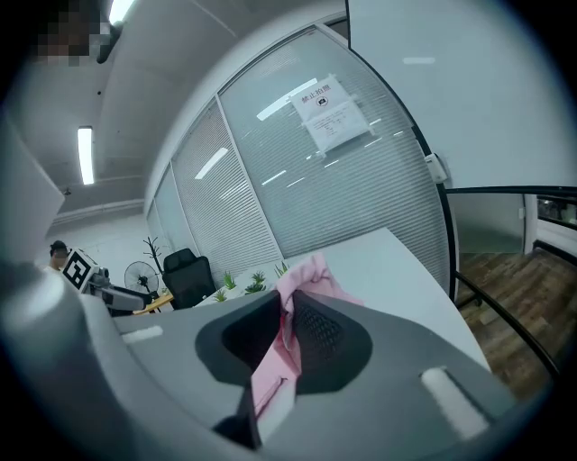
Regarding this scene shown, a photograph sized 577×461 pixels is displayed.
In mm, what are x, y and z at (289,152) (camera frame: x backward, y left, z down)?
(-804, -8, -463)

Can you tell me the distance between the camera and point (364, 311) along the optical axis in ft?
0.233

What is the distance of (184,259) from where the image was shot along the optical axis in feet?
3.796

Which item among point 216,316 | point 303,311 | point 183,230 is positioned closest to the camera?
point 216,316

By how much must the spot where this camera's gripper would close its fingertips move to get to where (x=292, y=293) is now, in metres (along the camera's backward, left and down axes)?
(-0.002, -0.010, 0.004)

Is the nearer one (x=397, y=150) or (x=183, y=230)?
(x=397, y=150)

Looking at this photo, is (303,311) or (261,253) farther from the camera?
(261,253)

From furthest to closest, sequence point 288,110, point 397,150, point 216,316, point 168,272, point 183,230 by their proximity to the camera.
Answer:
point 183,230
point 168,272
point 288,110
point 397,150
point 216,316

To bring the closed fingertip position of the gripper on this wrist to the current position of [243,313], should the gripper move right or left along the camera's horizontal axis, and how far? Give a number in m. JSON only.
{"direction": "left", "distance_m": 0.019}

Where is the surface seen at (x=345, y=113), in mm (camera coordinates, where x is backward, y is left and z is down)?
(-608, -321, -630)

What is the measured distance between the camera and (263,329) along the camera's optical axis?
0.272 feet

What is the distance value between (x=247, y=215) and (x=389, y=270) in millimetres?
956

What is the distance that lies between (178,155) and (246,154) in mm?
1233

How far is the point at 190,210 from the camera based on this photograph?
1.371 m

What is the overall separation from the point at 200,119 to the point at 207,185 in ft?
2.536

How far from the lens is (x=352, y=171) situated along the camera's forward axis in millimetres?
688

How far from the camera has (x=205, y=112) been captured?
3.377ft

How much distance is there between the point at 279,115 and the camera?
2.523ft

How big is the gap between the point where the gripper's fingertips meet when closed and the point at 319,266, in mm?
41

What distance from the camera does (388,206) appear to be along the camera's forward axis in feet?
2.130

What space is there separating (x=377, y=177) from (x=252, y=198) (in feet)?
2.694

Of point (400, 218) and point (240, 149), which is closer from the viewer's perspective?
point (400, 218)

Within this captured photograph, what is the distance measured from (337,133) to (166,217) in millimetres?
2528

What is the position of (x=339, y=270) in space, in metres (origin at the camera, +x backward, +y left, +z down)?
(-0.441, -0.175, 0.155)

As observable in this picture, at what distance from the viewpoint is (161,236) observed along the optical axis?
2.021 m

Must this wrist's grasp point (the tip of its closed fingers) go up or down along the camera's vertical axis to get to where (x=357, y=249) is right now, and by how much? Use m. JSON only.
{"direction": "down", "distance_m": 0.049}

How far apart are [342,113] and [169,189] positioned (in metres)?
2.216
